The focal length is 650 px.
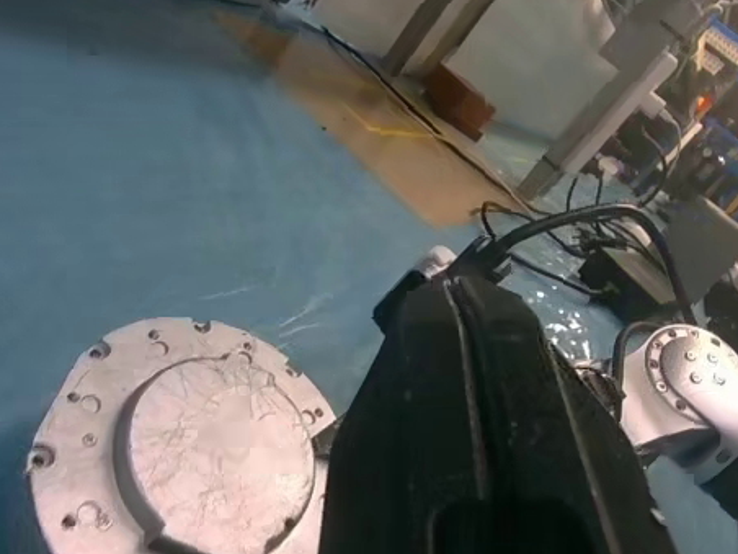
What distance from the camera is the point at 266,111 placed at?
0.582 m

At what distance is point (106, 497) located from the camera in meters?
0.169

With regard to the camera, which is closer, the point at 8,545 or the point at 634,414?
the point at 8,545

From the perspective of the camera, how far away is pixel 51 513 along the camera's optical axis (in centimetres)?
16.1

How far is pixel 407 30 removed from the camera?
99.0 centimetres

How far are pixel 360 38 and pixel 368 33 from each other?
1.5 cm

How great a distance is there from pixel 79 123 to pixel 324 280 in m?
0.173

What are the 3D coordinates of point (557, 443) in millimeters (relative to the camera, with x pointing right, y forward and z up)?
(18, 64, -16)

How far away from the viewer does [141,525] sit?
0.168 m

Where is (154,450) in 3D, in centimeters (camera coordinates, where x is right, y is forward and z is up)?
(-5.7, 17.6, -4.6)

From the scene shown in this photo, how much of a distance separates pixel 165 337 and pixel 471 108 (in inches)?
35.83

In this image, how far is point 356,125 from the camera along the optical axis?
2.394 feet

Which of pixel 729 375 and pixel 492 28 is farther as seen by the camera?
pixel 492 28

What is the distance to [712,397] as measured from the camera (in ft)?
1.001

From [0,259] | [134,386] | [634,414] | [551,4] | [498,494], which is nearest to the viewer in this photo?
[498,494]

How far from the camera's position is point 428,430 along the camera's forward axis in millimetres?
64

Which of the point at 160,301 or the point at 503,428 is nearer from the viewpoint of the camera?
the point at 503,428

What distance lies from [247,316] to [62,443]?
16.1 cm

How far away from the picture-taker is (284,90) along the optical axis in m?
0.660

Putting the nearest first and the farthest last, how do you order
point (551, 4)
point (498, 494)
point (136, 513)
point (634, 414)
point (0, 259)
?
point (498, 494), point (136, 513), point (0, 259), point (634, 414), point (551, 4)

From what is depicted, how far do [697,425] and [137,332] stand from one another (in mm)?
254

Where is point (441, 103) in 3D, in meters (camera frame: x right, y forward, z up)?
(0.121, 1.056, 0.288)

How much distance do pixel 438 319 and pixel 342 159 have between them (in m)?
0.535
